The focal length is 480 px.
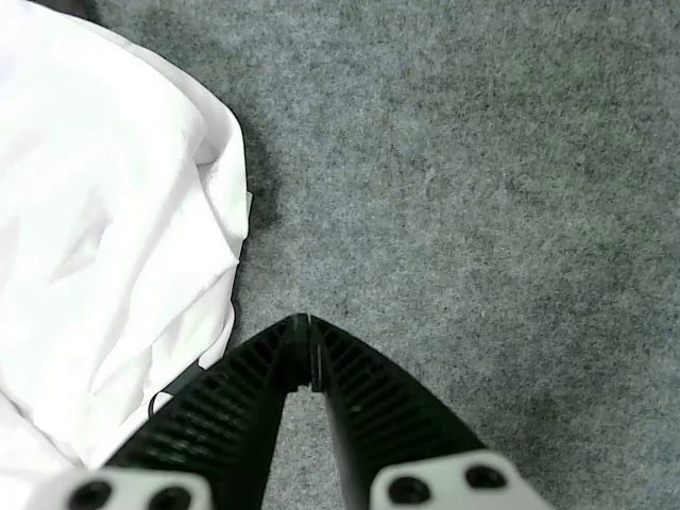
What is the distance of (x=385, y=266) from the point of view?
0.763ft

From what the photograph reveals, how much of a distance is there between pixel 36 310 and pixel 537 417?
24.8 cm

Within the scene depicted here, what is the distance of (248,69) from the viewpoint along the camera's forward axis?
0.213 metres

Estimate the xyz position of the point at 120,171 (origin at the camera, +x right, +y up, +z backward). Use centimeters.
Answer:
(-8.0, 3.0, -18.9)

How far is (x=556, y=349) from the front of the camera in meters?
0.241

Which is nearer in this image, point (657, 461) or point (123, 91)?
point (123, 91)

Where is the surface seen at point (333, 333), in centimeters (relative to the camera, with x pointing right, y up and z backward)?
(0.2, -2.1, -12.2)

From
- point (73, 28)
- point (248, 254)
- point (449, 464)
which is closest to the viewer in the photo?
point (449, 464)

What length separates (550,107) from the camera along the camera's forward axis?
0.706ft

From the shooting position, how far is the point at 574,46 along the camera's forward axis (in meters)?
0.209

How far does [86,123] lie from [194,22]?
0.064m

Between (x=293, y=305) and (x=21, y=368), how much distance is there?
13.3cm

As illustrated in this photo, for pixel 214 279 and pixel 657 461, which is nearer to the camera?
pixel 214 279

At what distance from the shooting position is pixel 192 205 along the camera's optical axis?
0.194 meters

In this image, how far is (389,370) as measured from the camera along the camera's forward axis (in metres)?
0.105

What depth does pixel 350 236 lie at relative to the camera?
0.230 m

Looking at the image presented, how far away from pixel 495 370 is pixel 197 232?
6.33 inches

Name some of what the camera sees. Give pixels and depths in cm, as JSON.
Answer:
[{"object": "creased white shirt", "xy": [97, 235], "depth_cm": 20.5}]
